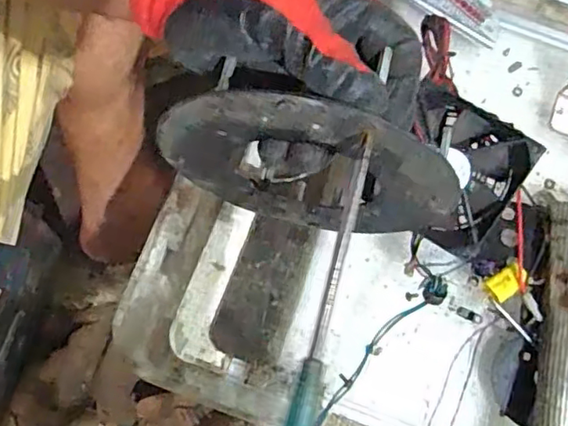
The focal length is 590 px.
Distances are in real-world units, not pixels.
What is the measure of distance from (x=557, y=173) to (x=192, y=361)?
1.024 ft

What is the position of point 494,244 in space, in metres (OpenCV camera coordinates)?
(0.154, 0.023, 0.434)

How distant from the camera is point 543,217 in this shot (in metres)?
0.437

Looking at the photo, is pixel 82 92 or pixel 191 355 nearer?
pixel 191 355

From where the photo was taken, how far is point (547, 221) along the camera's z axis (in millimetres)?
430

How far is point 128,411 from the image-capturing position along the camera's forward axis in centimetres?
65.9

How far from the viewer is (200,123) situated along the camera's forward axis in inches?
12.51

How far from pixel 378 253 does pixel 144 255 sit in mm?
169

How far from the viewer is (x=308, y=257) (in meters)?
0.429

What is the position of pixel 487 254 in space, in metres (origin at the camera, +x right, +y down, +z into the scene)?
(0.147, 0.030, 0.431)

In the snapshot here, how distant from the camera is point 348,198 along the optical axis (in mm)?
380

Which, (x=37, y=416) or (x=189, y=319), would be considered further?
(x=37, y=416)

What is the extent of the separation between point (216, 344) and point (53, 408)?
349mm

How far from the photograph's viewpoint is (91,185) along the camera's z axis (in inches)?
24.12

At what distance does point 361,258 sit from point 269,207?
79 mm

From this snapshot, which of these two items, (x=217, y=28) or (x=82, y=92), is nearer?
(x=217, y=28)

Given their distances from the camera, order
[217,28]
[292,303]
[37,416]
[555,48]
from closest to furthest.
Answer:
[217,28] < [292,303] < [555,48] < [37,416]

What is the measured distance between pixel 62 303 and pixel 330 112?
0.539m

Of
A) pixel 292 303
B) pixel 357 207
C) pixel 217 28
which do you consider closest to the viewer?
pixel 217 28

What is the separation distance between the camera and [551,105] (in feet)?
1.563

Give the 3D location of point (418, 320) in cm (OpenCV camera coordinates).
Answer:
(9.5, 7.6, 42.1)

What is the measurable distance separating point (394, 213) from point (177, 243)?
0.162 m

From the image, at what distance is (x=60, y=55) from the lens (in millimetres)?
424
